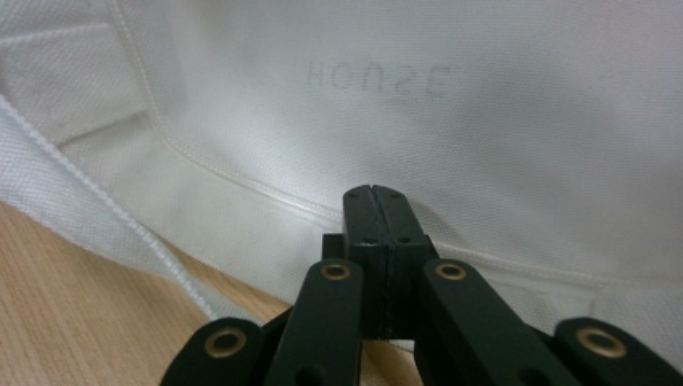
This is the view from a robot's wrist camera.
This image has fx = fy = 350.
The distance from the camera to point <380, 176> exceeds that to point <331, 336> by 7.9cm.
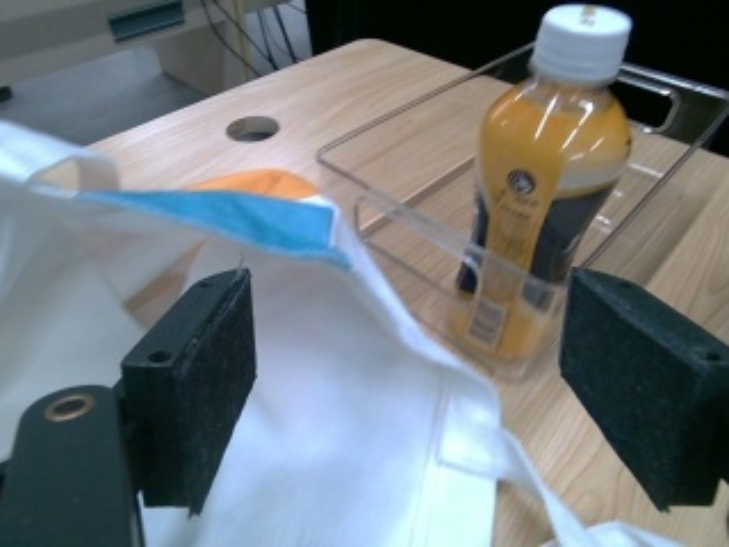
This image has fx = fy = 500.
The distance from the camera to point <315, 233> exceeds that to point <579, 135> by 3.0cm.
